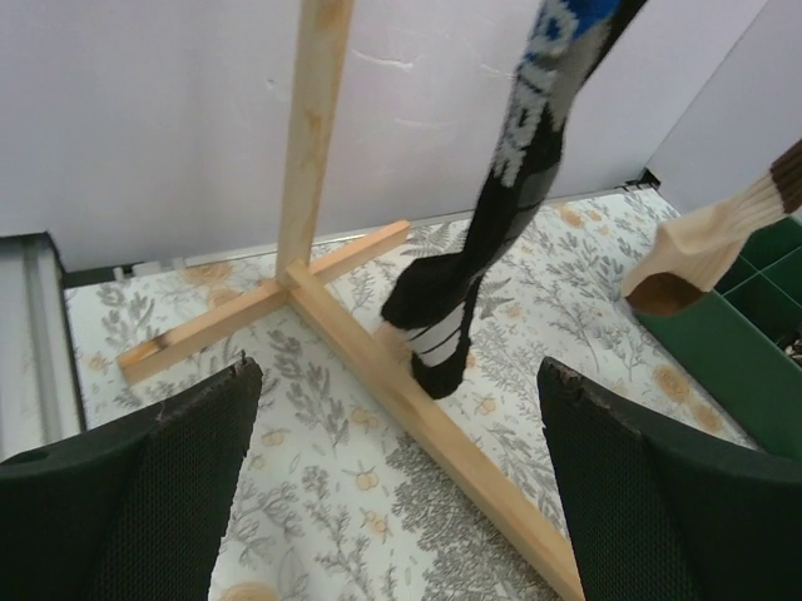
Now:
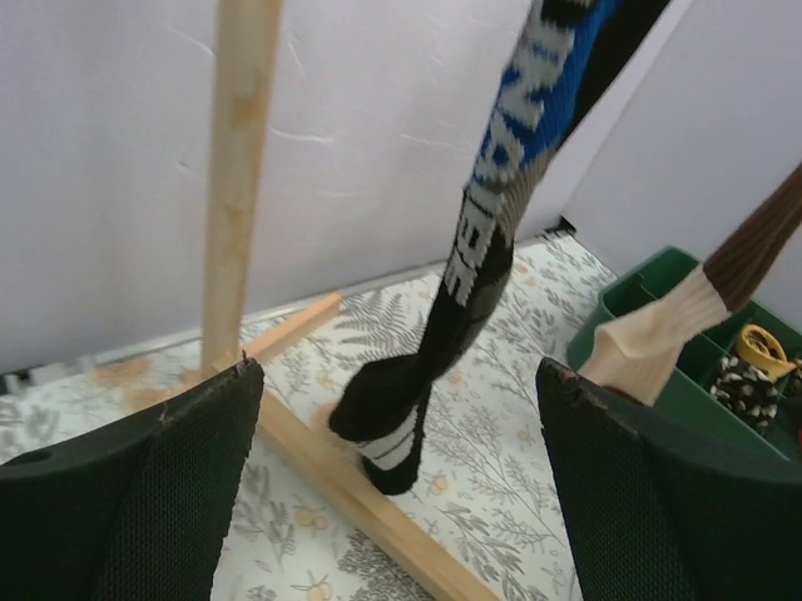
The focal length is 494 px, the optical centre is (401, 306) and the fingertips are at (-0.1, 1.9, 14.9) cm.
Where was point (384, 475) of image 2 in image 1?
[430, 373]
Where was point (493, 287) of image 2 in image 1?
[541, 175]
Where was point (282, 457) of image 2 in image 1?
[343, 362]
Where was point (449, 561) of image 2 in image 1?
[490, 470]
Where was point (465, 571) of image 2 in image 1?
[504, 482]
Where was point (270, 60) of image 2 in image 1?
out of view
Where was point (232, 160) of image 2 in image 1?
[312, 63]
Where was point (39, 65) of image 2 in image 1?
out of view
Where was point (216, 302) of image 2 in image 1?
[292, 208]
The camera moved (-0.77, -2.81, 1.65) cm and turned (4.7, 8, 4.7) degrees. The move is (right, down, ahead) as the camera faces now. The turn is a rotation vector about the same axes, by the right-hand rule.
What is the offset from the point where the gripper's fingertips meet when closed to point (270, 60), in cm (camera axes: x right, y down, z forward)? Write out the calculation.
Same point in image 1: out of view, so can't triangulate
Estimated depth ≈ 21.1 cm
Right of the camera = (x − centre x) × depth / focal length = (270 − 401) × 21.1 / 494 = -5.6 cm
Down from the camera = (y − centre y) × depth / focal length = (60 − 306) × 21.1 / 494 = -10.5 cm
Offset = (right, down, depth) − fingertips = (-5.6, -10.5, 21.1) − (-0.1, 1.9, 14.9) = (-5.5, -12.4, 6.2) cm
Between the fingers? no
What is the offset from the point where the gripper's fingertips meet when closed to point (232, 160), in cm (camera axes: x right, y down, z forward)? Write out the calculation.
Same point in image 1: (312, 63)
Lens distortion: small
Corrected for the turn = (312, 63) rotated by (-4.7, -8, -4.7) degrees = (225, 114)
Disparity in y = 114 − 160 = -46 px
Pixels from centre = 114 − 306 = -192 px
Depth = (focal length × move down − pixels from centre × move ahead) / disparity = (494 × (-2.81) − (-192) × 1.65) / (-46) = (-1388.14 − (-316.8)) / (-46) = -1071.34 / (-46) = 23.3 cm
Right of the camera = (x − centre x) × depth / focal length = (232 − 401) × 23.3 / 494 = -8.0 cm
Down from the camera = (y − centre y) × depth / focal length = (160 − 306) × 23.3 / 494 = -6.9 cm
Offset = (right, down, depth) − fingertips = (-8.0, -6.9, 23.3) − (-0.1, 1.9, 14.9) = (-7.9, -8.8, 8.4) cm
Between the fingers? no
